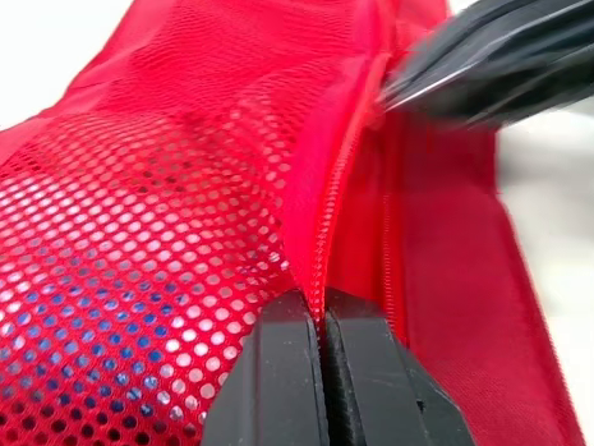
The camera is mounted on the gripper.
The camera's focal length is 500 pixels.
depth to the point at (199, 201)	12.5cm
nearer of the point at (270, 358) and the point at (188, 127)	the point at (270, 358)
depth excess of the point at (265, 30) over the point at (8, 317)	11.8cm
depth of the point at (159, 31)	22.6cm
the point at (244, 212) depth estimate	12.3cm
real distance the point at (159, 31) to the point at (8, 317)	16.2cm
distance the point at (199, 201) to the point at (244, 212)	1.2cm
